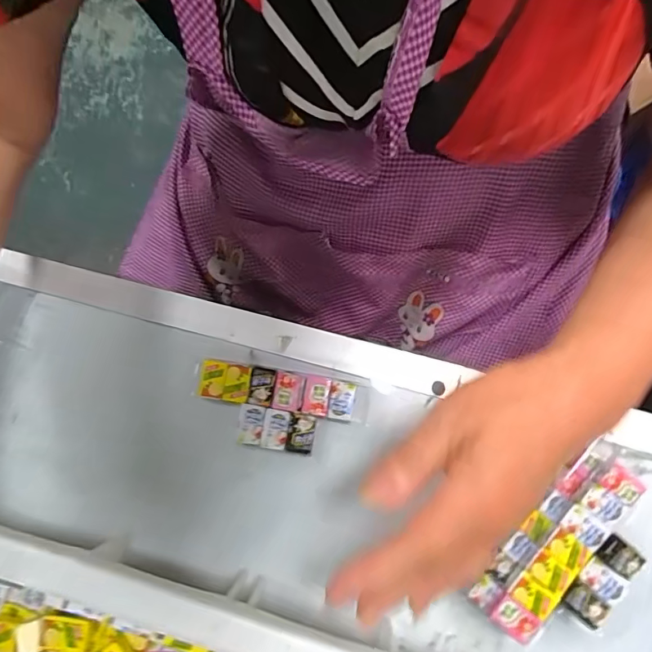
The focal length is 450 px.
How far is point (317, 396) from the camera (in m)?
0.30
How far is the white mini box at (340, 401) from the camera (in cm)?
30.6
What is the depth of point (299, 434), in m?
0.30
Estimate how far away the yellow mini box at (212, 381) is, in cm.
30.8
